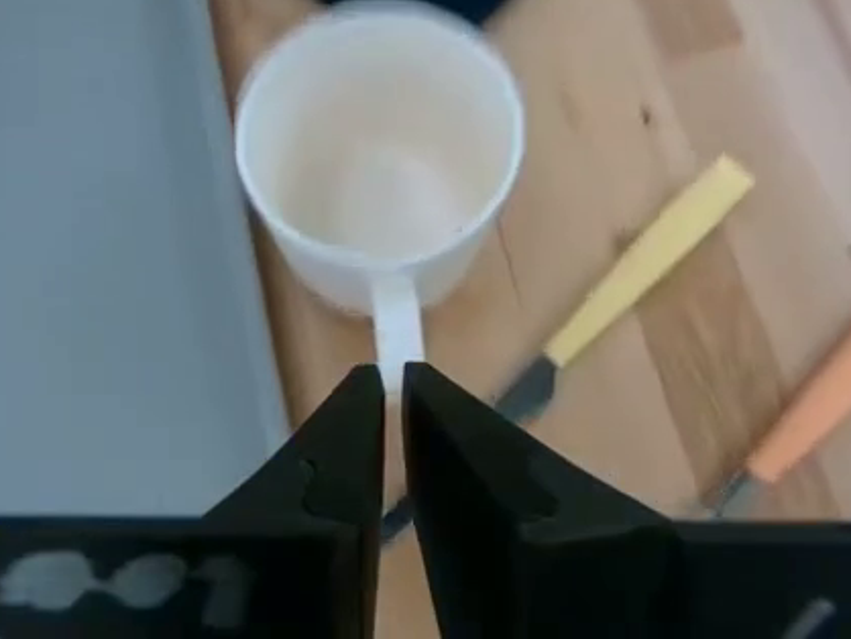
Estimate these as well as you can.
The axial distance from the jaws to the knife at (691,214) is 15.2 centimetres.
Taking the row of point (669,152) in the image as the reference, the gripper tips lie below it.
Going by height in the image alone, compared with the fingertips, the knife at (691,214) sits higher.
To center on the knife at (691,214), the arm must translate right.
